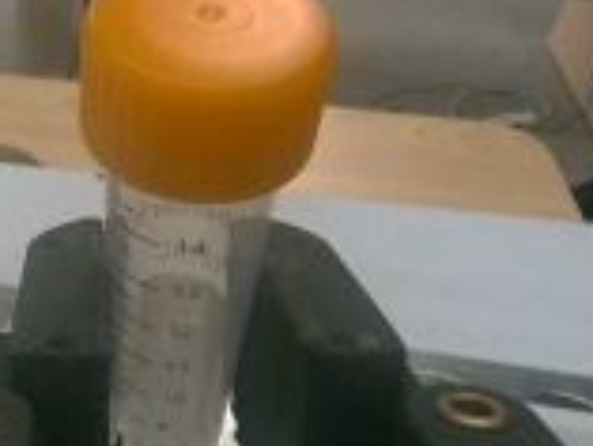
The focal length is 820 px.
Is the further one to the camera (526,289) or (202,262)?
(526,289)

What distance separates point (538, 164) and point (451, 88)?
156.2 centimetres

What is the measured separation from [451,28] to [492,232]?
193.8 cm

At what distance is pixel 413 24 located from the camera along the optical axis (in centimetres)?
216.4

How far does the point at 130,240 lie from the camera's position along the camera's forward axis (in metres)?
0.068

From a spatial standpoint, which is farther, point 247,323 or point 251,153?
point 247,323

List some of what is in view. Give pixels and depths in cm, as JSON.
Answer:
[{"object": "orange screw cap", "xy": [205, 96], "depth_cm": 5.6}]

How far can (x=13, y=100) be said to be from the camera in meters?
0.372

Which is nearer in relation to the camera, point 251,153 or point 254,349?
point 251,153

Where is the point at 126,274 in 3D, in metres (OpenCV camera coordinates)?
(-0.015, 0.004, 0.071)

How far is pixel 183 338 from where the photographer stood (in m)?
0.075

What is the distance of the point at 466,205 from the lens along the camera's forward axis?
1.210 feet

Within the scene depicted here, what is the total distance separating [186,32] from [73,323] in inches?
1.19

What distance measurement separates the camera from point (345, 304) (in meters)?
0.083

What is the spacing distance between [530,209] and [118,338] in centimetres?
31.8

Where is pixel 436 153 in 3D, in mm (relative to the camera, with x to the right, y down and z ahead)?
(60, -31, 399)

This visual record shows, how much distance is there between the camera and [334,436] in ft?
0.254

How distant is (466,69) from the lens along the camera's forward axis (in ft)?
6.593
